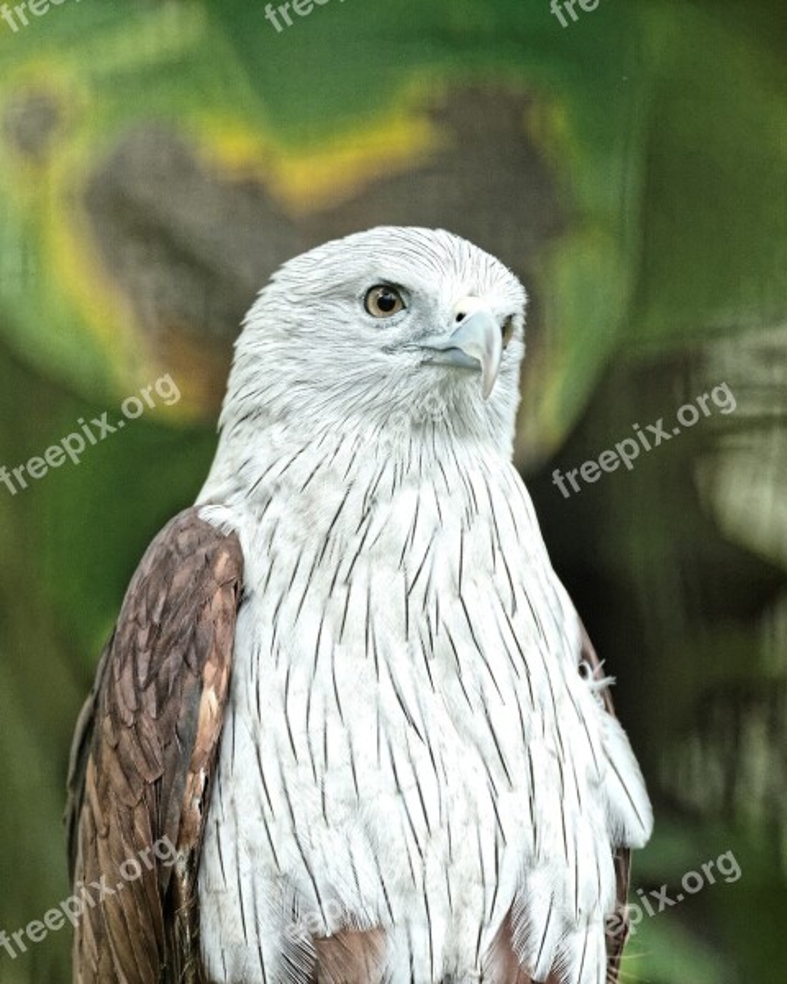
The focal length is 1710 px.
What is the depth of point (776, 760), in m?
0.472
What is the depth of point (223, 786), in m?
0.379
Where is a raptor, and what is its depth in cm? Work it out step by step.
Pixel: (358, 668)
Edges: (338, 983), (391, 228)
Size in pixels = √((391 − 338)² + (983 − 228)²) = 757 px
Real size ≈ 17.0 cm
Depth = focal length × real size / size in pixels = 1710 × 17.0 / 757 = 38.4 cm
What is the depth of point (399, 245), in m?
0.393
